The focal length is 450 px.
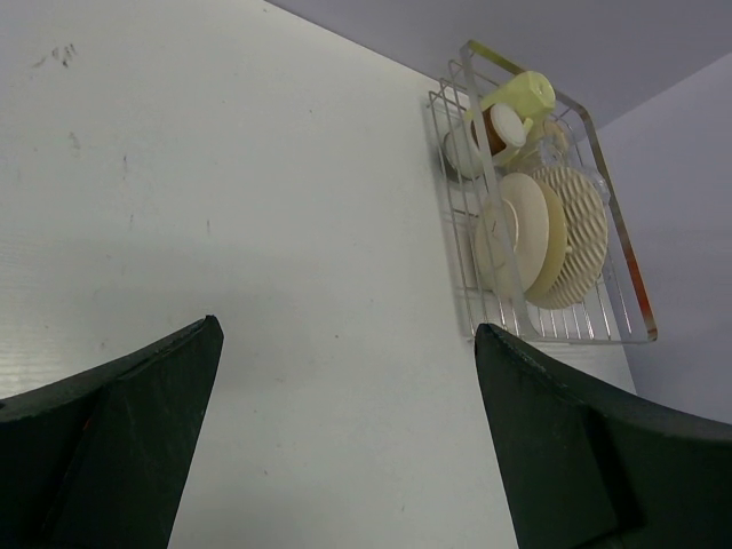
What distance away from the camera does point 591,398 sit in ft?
0.27

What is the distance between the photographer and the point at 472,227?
638 mm

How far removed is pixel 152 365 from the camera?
0.337 ft

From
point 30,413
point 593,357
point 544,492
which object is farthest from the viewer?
point 593,357

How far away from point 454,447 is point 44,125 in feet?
1.62

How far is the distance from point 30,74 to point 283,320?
290 millimetres

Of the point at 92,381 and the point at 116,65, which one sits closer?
the point at 92,381

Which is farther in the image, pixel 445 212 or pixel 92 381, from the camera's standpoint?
pixel 445 212

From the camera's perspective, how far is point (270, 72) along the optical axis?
51.0 centimetres

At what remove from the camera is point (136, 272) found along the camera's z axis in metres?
0.36

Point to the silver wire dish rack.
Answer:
(618, 321)

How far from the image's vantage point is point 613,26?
0.64 m

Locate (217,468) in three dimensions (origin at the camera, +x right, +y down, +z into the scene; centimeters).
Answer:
(-11.5, 15.0, 34.9)

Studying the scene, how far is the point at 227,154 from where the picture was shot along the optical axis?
0.44m

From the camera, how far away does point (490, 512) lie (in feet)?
1.62

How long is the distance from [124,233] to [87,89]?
13.5 centimetres

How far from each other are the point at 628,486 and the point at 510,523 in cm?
52.6

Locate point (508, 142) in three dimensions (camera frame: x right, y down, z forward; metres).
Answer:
(0.181, -0.169, 0.559)
